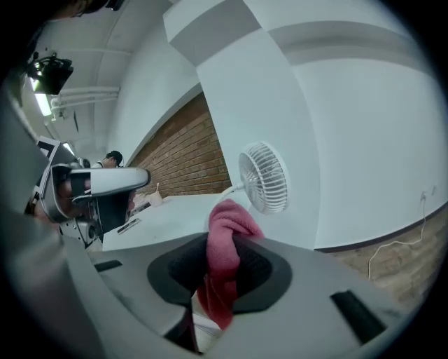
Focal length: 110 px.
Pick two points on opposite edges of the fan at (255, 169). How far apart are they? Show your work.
Real size ≈ 11.2 cm
Endpoints: (251, 203), (259, 141)
Apparent size = √((259 - 251)² + (203 - 141)²) = 63 px
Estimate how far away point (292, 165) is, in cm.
37.0
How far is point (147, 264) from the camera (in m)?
0.041
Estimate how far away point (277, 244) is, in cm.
6.9
